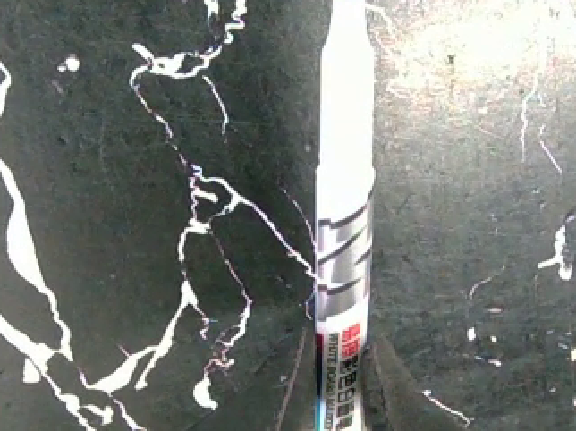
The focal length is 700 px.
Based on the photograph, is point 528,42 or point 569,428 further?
point 569,428

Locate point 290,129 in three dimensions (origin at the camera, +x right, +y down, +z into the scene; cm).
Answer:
(0.1, -1.9, 15.9)

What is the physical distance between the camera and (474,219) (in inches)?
6.72

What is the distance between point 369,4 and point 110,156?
0.066 m

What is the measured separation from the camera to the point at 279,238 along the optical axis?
172 mm

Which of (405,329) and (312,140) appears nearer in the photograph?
(312,140)

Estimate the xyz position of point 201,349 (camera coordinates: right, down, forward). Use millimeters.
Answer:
(-22, 35, 185)

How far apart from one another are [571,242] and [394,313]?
0.161 ft

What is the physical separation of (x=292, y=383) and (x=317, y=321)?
0.090 feet

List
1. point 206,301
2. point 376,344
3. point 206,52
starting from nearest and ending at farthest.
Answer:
point 376,344 → point 206,52 → point 206,301

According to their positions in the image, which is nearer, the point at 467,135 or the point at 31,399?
the point at 467,135

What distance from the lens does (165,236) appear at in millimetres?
170

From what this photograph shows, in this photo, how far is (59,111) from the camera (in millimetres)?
156

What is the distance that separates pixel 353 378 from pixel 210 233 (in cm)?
5.2

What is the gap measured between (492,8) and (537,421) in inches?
4.80

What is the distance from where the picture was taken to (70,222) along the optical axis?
16.8 centimetres

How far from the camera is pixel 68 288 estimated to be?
17.6cm

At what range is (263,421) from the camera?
93 mm

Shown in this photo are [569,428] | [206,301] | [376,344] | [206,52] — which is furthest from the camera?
[569,428]

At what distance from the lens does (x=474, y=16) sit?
5.88 inches

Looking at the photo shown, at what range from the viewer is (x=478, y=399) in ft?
0.645

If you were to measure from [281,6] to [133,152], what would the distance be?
0.046 m

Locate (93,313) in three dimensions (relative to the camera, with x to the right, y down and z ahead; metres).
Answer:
(-0.048, 0.025, 0.179)
